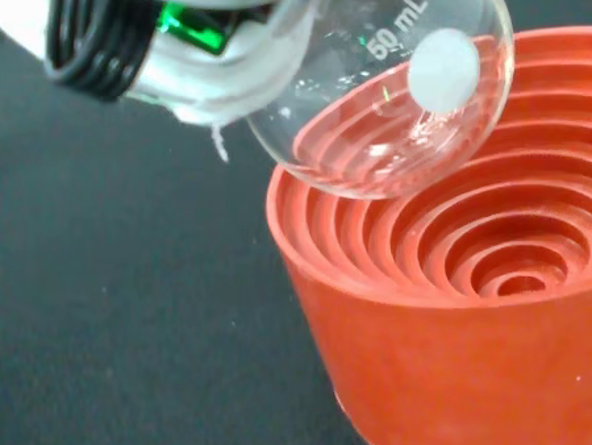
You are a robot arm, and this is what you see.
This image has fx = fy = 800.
Give me the range from the camera to the spot at pixel (151, 233). -> 10.4 inches
For the spot at pixel (21, 63) and the spot at pixel (399, 411), which is farther from the camera? -> the spot at pixel (21, 63)
The spot at pixel (337, 266) — depth? -> 6.1 inches
Give me the depth of the spot at pixel (567, 109). -> 7.2 inches
I'd like the distance from the camera to the spot at pixel (347, 339). -> 5.7 inches
Is it more than 4.2 inches from the camera to the spot at pixel (387, 186)? Yes or no? -> yes
How far is it from the spot at pixel (337, 266) over to the spot at pixel (347, 339)? -> 0.6 inches
